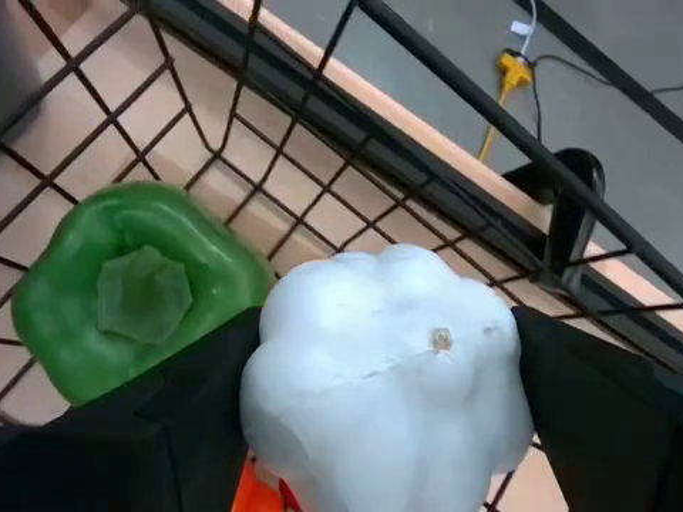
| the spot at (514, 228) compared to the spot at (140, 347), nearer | spot at (140, 347) |
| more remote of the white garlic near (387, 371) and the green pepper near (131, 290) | green pepper |
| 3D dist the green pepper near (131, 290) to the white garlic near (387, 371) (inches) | 3.6 |
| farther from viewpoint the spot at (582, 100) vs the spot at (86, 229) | spot at (582, 100) |
